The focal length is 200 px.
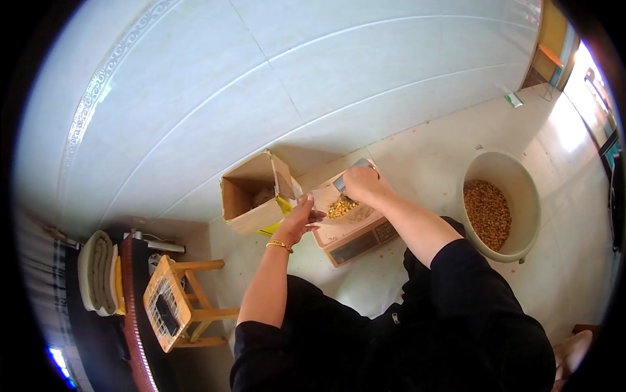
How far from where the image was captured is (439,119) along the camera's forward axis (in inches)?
32.80

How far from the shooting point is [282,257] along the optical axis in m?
0.391

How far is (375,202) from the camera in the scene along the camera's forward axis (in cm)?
37.0

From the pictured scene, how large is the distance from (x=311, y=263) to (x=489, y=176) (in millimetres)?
772

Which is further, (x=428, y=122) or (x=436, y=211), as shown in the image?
(x=428, y=122)

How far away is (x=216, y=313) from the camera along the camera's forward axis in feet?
1.941

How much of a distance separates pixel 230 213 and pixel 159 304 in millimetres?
515

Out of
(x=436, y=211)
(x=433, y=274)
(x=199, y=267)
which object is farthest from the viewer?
(x=199, y=267)

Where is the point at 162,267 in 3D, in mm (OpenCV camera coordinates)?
(-626, 263, 588)

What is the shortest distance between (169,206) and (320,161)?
0.842 m

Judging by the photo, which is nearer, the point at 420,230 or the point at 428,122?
the point at 420,230

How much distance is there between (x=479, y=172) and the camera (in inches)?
18.74

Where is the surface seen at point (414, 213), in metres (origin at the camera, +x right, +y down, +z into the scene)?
(0.158, 0.020, 0.307)

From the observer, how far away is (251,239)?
89.7 cm

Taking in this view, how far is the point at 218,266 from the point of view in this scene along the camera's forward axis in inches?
34.35

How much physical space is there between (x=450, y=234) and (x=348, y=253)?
1.744 feet

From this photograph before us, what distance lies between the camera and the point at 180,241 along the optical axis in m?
1.101

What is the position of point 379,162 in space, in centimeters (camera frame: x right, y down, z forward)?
(27.5, -17.7, 89.1)

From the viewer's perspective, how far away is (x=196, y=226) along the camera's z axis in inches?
42.19

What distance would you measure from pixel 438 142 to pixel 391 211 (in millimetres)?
714

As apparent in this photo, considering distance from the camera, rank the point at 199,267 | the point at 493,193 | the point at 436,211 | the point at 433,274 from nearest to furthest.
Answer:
the point at 433,274
the point at 493,193
the point at 436,211
the point at 199,267

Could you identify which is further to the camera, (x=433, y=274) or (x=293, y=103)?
(x=293, y=103)

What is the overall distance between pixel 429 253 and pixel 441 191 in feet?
1.949
